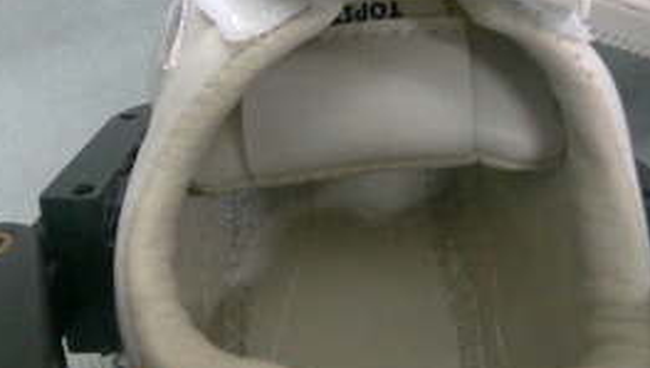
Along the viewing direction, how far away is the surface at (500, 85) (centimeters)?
6.8 cm
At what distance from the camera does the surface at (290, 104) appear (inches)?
2.7 in
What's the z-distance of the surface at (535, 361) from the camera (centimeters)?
7.7 cm
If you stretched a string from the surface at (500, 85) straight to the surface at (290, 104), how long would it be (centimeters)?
2.7 cm
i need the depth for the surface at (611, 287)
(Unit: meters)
0.064 m
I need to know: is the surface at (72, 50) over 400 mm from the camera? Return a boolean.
false
